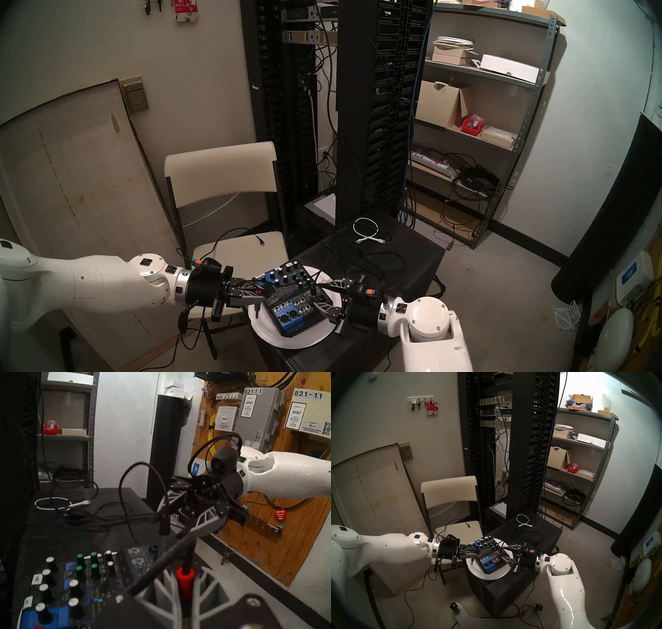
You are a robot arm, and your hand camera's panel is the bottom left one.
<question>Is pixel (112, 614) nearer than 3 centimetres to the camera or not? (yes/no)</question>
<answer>no</answer>
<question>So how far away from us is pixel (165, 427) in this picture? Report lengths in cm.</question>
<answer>That's 169.0 centimetres.</answer>
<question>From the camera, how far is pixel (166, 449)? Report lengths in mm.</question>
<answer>Around 1763 millimetres.</answer>
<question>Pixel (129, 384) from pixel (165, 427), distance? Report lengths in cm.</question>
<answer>Roughly 52.8 centimetres in a straight line.</answer>
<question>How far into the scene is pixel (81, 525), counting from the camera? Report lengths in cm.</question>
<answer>Somewhere near 40.9 centimetres.</answer>
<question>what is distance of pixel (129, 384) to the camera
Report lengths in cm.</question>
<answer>Estimated at 163.3 centimetres.</answer>
